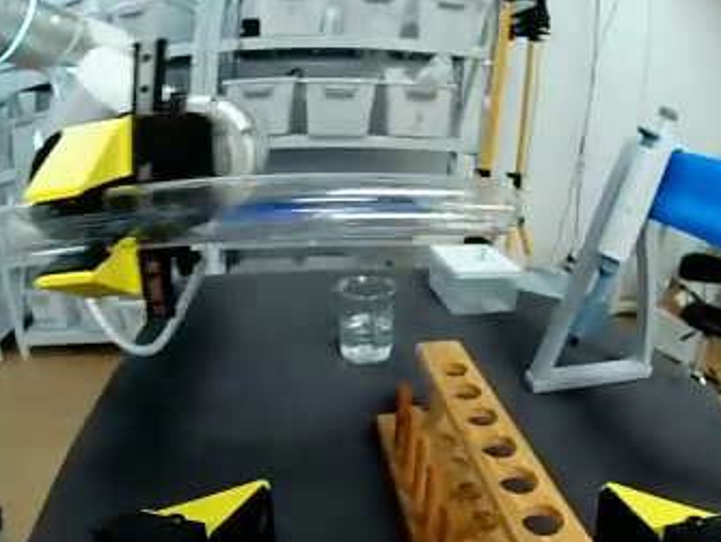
**Question:** Ranking point (x=368, y=493) and point (x=665, y=18) by distance from the camera, which comes out farther? Answer in a sentence.
**Answer:** I'd go with point (x=665, y=18).

**Question:** Point (x=460, y=458) to point (x=126, y=417), how far? Tell me briefly.
**Answer:** Best guess: 327mm.

**Question:** distance from camera to point (x=460, y=458)? Answer in a sentence.
**Answer:** It's about 329mm away.

**Question:** Point (x=424, y=288): less than 400mm from camera? Answer yes or no.
**Answer:** No.

**Question:** Estimate the distance that separates point (x=368, y=493) and point (x=467, y=432). Tell me briefly.
**Answer:** Looks like 111mm.

**Question:** Need depth of point (x=467, y=432) from the camera. Tell me briefly.
**Answer:** Looks like 255mm.

**Question:** Work out how far point (x=72, y=515) is from the camera's viewpoint. Tell me briefly.
**Answer:** Around 273mm.

**Question:** What is the depth value of point (x=126, y=417)? Tell me briefly.
**Answer:** Looks like 400mm.

